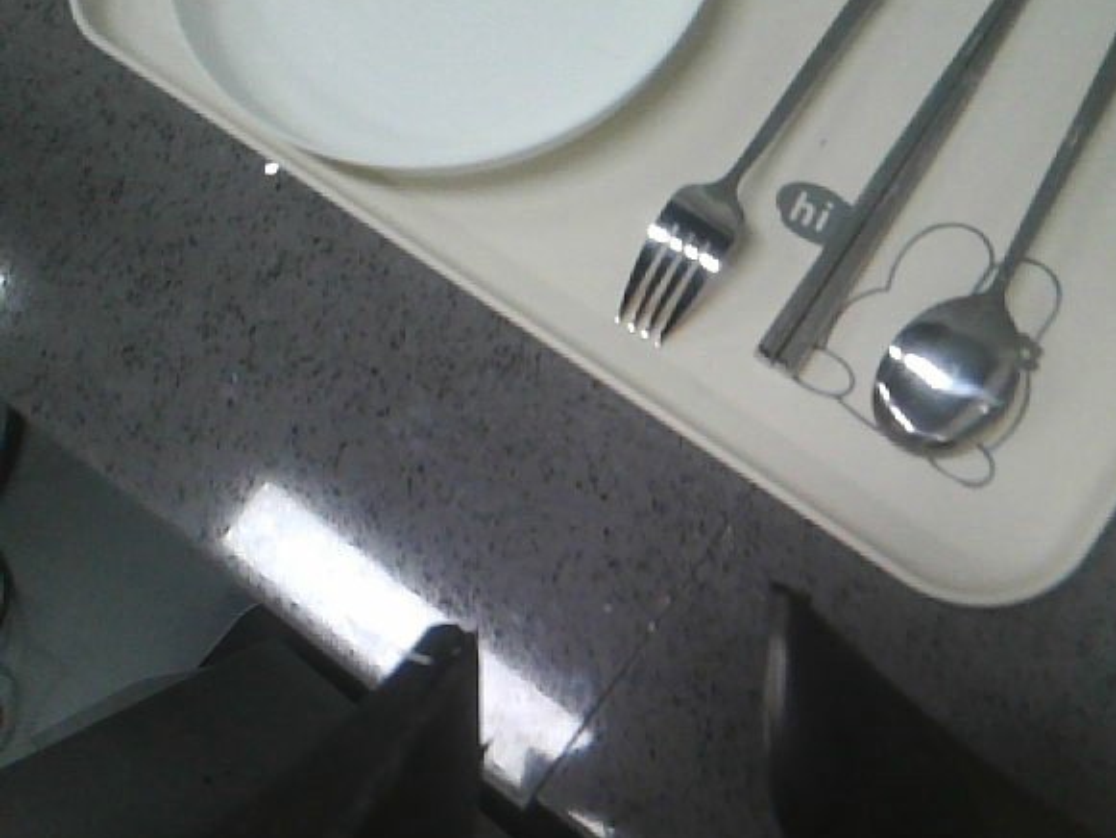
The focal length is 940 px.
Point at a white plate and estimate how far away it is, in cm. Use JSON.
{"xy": [369, 75], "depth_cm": 31.5}
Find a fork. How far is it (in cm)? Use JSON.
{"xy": [698, 227], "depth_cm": 28.0}
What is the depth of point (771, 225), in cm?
29.3
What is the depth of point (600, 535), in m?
0.276
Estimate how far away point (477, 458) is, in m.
0.285
